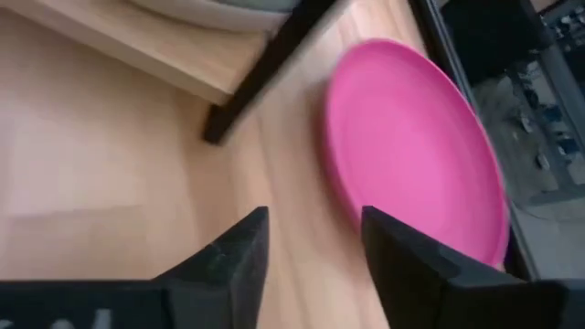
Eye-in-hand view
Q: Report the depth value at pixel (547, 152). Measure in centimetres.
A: 196.4cm
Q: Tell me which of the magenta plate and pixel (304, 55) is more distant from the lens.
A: The magenta plate
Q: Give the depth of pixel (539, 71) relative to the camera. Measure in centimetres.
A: 183.7cm
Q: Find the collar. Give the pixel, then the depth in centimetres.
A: Collar not found
